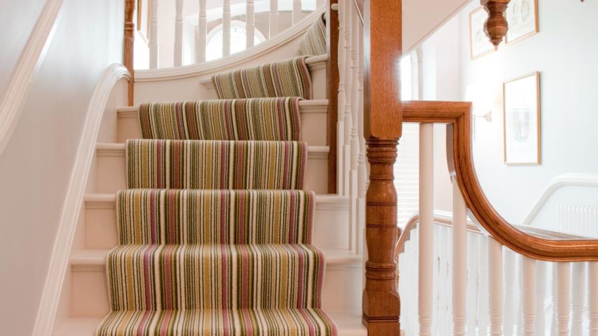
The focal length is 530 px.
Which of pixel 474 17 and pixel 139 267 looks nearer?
pixel 139 267

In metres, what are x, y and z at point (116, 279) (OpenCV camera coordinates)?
(-0.52, 0.32, 1.53)

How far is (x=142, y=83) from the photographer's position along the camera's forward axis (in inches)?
115

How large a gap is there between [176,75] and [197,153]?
3.87 feet

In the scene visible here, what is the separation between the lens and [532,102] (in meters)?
4.61

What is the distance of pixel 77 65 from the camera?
1777 millimetres

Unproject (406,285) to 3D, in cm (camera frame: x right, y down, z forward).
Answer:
(44, 48, 219)

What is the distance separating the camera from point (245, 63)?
10.3ft

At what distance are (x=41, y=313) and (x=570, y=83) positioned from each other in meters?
4.09

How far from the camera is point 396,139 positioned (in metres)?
1.35

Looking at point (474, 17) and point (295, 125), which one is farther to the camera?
point (474, 17)

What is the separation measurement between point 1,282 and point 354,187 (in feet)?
3.37

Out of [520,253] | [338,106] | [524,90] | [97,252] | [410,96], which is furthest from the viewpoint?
[410,96]

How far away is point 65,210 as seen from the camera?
1595 mm

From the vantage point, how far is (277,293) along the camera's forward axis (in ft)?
5.25

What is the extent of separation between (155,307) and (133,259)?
16 cm

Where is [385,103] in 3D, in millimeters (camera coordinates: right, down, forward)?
(218, -164, 1344)

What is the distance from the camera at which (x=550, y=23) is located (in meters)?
4.43

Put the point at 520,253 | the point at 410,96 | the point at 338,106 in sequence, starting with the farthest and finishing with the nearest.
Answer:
the point at 410,96 > the point at 338,106 > the point at 520,253

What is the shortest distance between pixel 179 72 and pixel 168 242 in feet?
4.87

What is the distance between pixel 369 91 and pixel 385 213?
12.4 inches

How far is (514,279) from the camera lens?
58.5 inches

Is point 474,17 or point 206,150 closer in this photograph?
point 206,150
